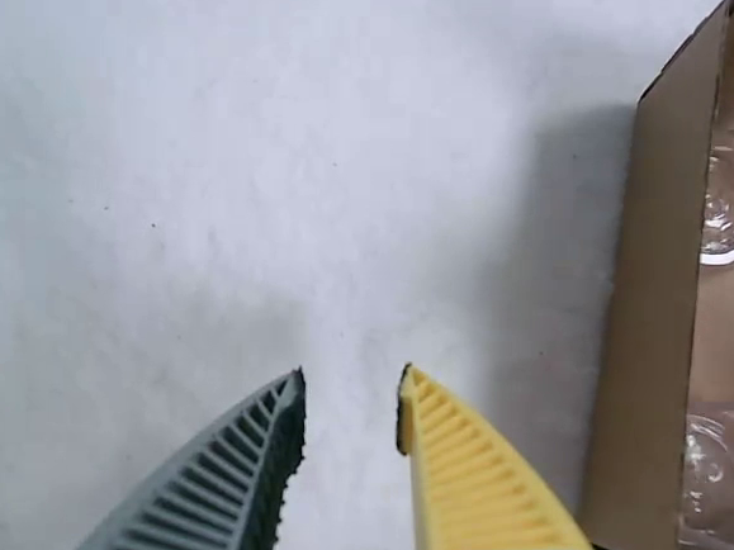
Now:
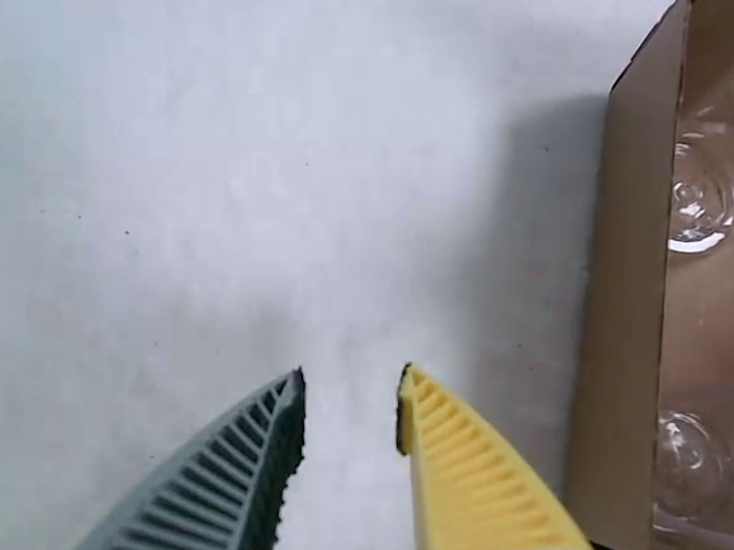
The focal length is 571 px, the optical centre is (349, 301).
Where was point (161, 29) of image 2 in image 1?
[190, 24]
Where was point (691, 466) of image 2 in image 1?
[711, 479]
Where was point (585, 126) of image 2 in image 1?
[612, 135]
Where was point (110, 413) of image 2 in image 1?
[127, 405]
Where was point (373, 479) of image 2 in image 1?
[389, 482]
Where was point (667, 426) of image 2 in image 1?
[687, 438]
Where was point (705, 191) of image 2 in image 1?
[731, 205]
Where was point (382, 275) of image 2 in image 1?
[404, 277]
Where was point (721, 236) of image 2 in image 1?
out of view
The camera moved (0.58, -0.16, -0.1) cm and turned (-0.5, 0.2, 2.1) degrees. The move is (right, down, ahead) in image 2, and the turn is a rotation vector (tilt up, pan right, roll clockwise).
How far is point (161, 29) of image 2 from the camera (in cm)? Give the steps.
In image 1: (190, 24)
Lens distortion: small
Corrected for the turn = (190, 24) rotated by (0.5, -0.2, -2.1) degrees = (177, 24)
Shift in x = 177 - 161 = 16 px
Pixels from centre = 177 - 349 = -172 px
Depth = (focal length * move right - pixels from centre * move ahead) / shift = (571 * 0.58 - (-172) * (-0.1)) / 16 = (331.18 - 17.2) / 16 = 313.98 / 16 = 19.6 cm
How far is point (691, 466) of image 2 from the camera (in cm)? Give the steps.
In image 1: (711, 479)
Lens distortion: small
Corrected for the turn = (711, 479) rotated by (0.5, -0.2, -2.1) degrees = (713, 460)
Shift in x = 713 - 691 = 22 px
Pixels from centre = 713 - 349 = 364 px
Depth = (focal length * move right - pixels from centre * move ahead) / shift = (571 * 0.58 - 364 * (-0.1)) / 22 = (331.18 - (-36.4)) / 22 = 367.58 / 22 = 16.7 cm
